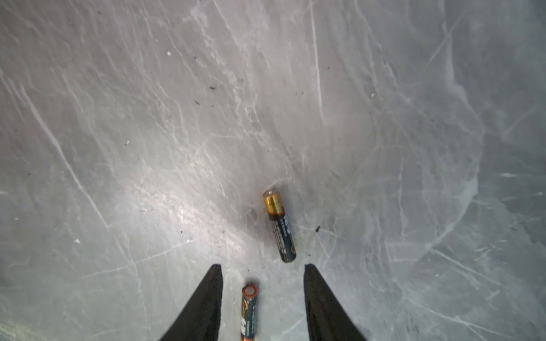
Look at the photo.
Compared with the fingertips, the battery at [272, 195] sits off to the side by 0.5 cm right.
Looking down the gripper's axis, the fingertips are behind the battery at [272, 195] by 2.9 cm.
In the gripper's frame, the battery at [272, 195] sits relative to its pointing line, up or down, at 2.3 cm up.
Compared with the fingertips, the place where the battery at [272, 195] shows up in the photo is higher.
